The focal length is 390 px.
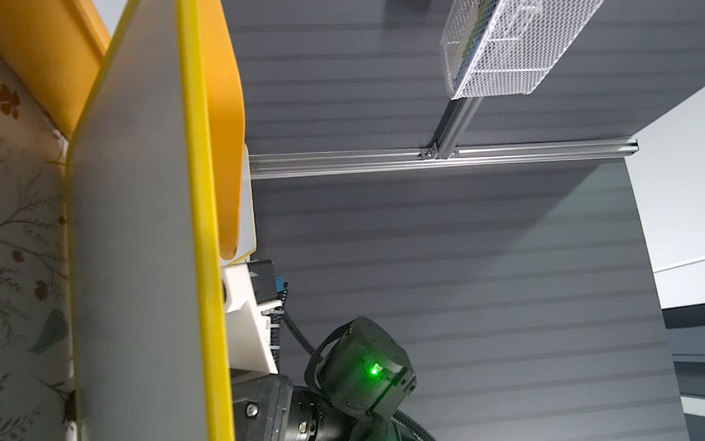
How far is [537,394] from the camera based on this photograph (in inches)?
31.66

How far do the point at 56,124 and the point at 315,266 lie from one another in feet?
2.06

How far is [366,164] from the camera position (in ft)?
3.00

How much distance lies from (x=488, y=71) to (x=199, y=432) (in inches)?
18.76

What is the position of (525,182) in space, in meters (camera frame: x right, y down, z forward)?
(0.417, -0.081, 0.939)

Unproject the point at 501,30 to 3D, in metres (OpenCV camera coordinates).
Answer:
(0.156, -0.182, 0.423)

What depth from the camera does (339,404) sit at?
1.014ft

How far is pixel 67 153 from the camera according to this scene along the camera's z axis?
259 millimetres

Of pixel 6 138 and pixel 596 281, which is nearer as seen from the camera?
pixel 6 138

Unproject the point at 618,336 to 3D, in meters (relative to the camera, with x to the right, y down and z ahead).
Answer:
(0.605, 0.249, 0.847)

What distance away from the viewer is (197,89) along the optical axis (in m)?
0.13

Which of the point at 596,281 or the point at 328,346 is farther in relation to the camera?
the point at 596,281

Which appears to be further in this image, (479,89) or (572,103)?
(572,103)

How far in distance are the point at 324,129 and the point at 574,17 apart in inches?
19.61

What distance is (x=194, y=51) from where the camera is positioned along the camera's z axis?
12.8 centimetres

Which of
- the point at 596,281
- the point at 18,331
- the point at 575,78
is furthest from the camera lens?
the point at 596,281

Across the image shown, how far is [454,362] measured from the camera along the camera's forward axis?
81.5cm

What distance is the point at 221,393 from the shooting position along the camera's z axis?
0.11 metres

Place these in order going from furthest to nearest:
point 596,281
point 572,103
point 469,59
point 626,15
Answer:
point 596,281
point 572,103
point 626,15
point 469,59

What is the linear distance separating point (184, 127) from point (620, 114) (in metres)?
0.97

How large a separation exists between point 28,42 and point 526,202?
0.92 m

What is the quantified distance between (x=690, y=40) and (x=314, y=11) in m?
0.61

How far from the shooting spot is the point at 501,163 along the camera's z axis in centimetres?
94.2
